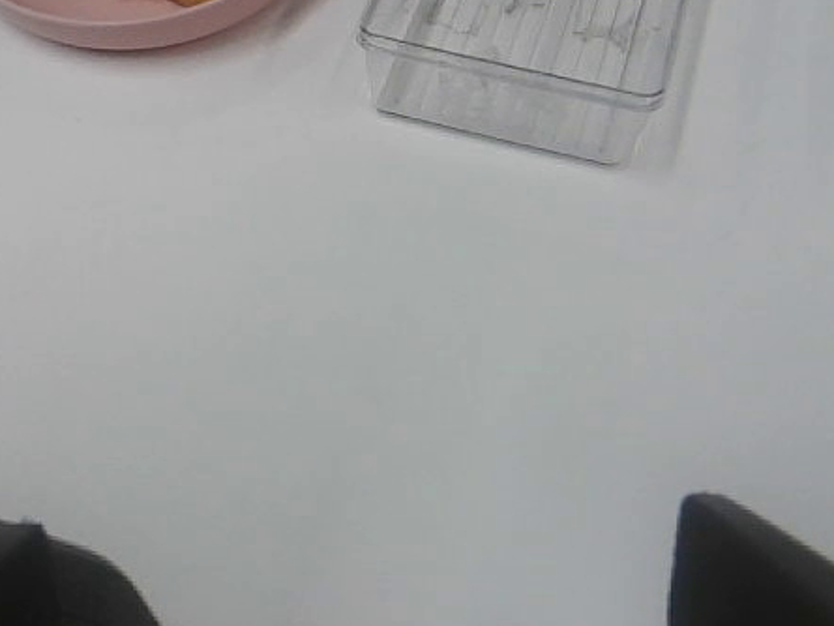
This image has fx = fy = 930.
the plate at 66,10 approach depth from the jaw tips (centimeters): 40.5
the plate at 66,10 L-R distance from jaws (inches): left 5.3
